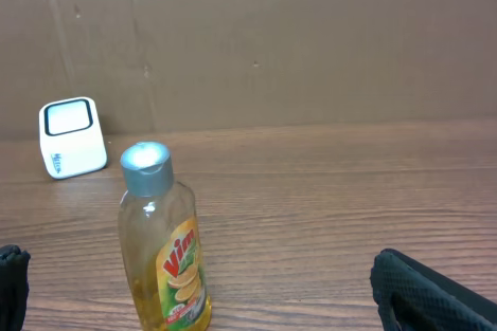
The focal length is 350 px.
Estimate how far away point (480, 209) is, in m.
0.375
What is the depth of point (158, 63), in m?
0.605
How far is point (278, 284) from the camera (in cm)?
31.1
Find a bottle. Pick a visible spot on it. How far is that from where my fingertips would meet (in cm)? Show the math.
Where the fingertips would meet: at (208, 265), depth ~ 9.5 cm
Bottle: at (161, 246), depth ~ 22.0 cm
Ahead = object depth - fingertip depth = 22.0 - 9.5 = 12.5 cm
Right of the fingertips ~ -3.0 cm
Down from the fingertips ~ 3.4 cm
Total distance = sqrt(ahead**2 + right**2 + down**2) = sqrt(12.5**2 + (-3.0)**2 + 3.4**2) = 13.3 cm
